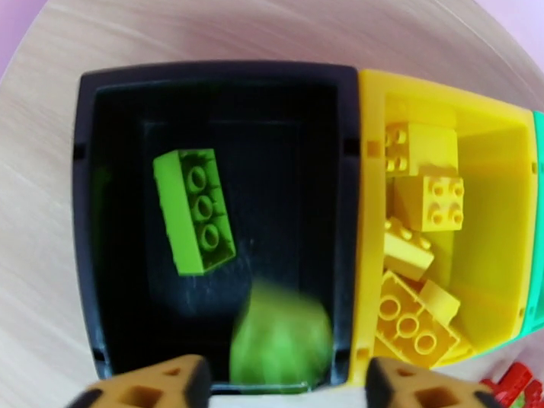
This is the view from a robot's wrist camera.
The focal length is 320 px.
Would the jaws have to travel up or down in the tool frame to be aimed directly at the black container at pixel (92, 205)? Up.
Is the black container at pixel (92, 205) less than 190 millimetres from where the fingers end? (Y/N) Y.
